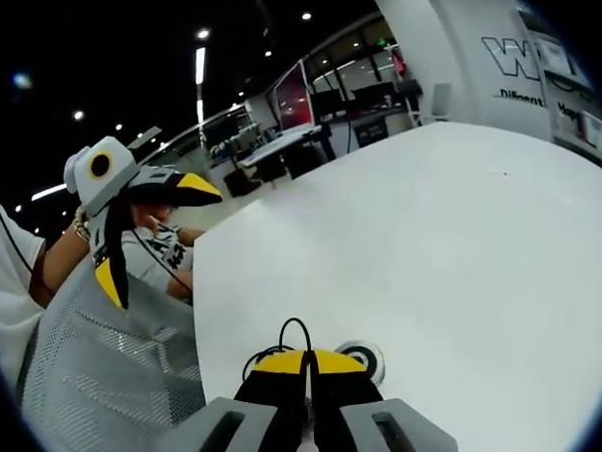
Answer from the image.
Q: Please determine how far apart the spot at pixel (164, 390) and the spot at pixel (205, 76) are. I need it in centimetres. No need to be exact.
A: Around 401cm.
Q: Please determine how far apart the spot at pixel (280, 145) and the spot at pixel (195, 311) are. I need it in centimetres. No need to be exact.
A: Around 51cm.
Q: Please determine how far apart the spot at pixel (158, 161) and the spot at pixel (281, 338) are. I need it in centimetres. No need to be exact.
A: Around 477cm.
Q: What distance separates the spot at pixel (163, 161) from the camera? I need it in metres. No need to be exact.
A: 3.61m from the camera.
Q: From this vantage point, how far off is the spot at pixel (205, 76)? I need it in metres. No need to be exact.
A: I'd say 2.65m.
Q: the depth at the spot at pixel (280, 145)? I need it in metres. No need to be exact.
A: 0.61m or so.
